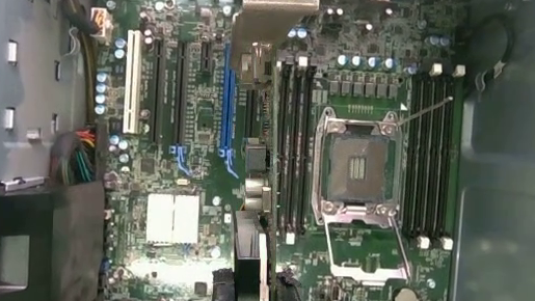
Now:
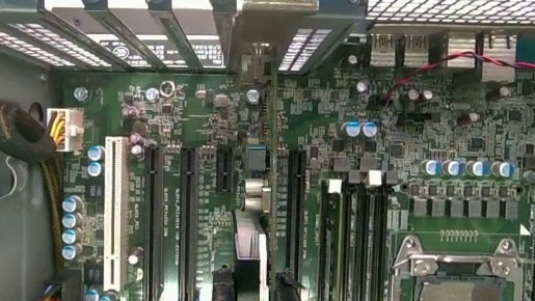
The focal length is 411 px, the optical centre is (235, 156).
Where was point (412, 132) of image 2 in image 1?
[331, 38]
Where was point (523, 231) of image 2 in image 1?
[402, 108]
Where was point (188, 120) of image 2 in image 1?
[183, 25]
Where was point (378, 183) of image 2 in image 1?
[305, 64]
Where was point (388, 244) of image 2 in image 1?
[313, 112]
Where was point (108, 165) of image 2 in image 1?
[129, 50]
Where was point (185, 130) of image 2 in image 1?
[181, 31]
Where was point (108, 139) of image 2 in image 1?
[130, 32]
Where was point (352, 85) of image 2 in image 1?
hidden
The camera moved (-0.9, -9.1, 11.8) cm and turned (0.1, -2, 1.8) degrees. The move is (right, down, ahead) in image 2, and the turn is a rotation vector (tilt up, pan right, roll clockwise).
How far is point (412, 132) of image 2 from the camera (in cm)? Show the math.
In image 1: (331, 38)
Lens distortion: small
Without the rotation = (331, 38) rotated by (-0.1, 2, -1.8) degrees = (342, 35)
Parallax in y = 35 - 132 = -97 px
Pixels from centre = 35 - 156 = -121 px
Depth = (focal length × move down - pixels from centre × move ahead) / parallax = (411 × (-9.1) - (-121) × 11.8) / (-97) = (-3740.1 - (-1427.8)) / (-97) = -2312.3 / (-97) = 23.8 cm
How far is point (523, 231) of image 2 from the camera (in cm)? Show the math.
In image 1: (402, 108)
Lens distortion: small
Without the rotation = (402, 108) rotated by (-0.1, 2, -1.8) degrees = (417, 102)
Parallax in y = 102 - 231 = -129 px
Pixels from centre = 102 - 156 = -54 px
Depth = (focal length × move down - pixels from centre × move ahead) / parallax = (411 × (-9.1) - (-54) × 11.8) / (-129) = (-3740.1 - (-637.2)) / (-129) = -3102.9 / (-129) = 24.1 cm
